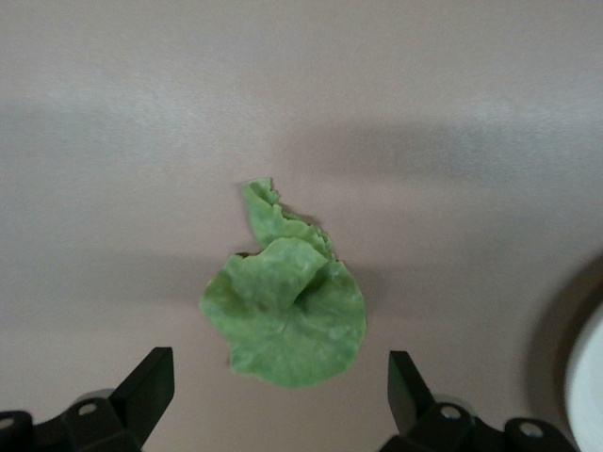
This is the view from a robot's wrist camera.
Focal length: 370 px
gripper tip distance to the wrinkly green lettuce leaf located at (285, 305) = 6.6 centimetres.
